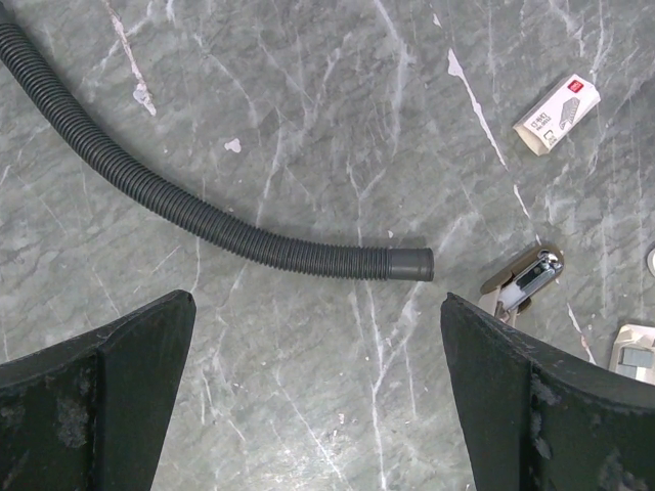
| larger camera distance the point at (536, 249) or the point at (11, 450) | the point at (536, 249) |
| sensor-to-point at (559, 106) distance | 312 millimeters |
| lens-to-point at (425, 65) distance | 335 millimeters |
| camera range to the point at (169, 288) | 339 millimeters |
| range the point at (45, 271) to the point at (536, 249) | 375 millimeters |
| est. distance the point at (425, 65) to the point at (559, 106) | 101 millimeters |
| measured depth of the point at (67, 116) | 316 millimeters |
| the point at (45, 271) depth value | 341 millimeters |
